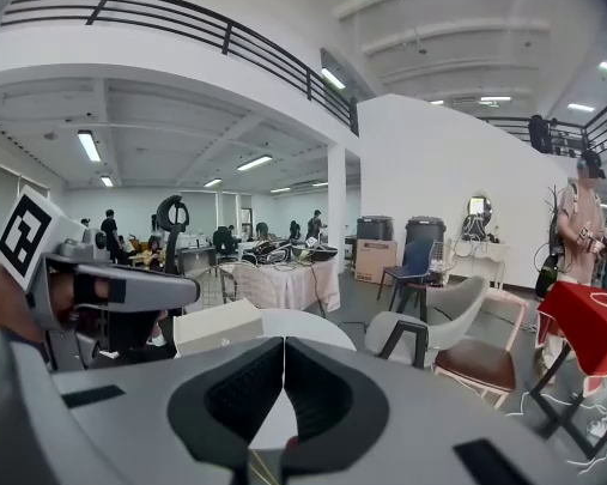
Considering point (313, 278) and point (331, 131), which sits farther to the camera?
point (331, 131)

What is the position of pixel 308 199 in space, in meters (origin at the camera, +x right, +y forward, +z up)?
(0.158, 5.644, 1.358)

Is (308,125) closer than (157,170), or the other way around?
(308,125)

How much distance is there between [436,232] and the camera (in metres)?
2.34

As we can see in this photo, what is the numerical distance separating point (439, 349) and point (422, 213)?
3080 millimetres

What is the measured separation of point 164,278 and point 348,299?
7.577 ft

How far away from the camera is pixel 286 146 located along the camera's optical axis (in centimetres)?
362.4

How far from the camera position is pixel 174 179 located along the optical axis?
442.4cm

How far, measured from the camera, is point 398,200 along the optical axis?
10.708 feet

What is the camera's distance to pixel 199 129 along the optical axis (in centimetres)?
247.8

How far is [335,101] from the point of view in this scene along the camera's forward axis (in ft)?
10.68

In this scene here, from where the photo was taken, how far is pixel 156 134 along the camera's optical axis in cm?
226.9

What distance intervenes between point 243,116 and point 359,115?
2597 millimetres

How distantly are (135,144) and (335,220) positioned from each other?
397.6 centimetres

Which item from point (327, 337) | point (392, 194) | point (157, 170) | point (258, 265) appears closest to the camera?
point (327, 337)

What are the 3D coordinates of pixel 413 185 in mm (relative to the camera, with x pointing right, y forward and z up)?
(2041, 3055, 1066)

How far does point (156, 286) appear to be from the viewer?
118 millimetres

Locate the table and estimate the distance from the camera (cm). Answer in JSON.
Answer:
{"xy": [308, 328], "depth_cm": 54.1}
